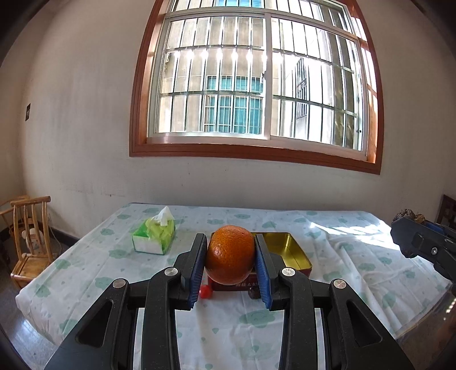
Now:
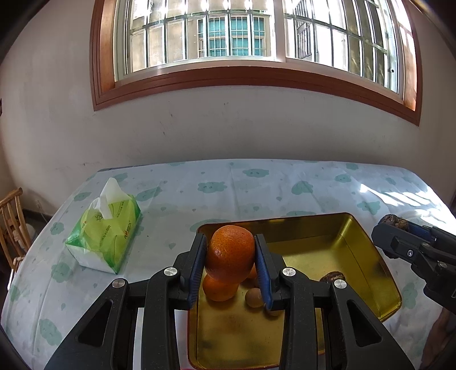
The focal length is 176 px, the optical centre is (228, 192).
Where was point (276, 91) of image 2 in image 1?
[260, 162]
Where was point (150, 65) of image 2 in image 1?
[173, 128]
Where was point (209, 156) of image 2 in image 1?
[212, 205]
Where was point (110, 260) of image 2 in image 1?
[163, 246]
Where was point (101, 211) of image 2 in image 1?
[160, 221]
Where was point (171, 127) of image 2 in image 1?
[188, 182]
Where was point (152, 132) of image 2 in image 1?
[173, 183]
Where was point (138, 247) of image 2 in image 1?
[175, 245]
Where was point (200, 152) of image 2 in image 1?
[206, 202]
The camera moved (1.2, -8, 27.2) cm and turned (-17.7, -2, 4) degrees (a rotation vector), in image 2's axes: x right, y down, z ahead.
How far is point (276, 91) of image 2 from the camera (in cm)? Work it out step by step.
In image 1: (260, 162)
Lens distortion: too large to triangulate
Depth by eye ≈ 49.1 cm
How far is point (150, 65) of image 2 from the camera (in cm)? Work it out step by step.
In image 1: (173, 128)
Lens distortion: too large to triangulate
Depth by eye ≈ 61.5 cm
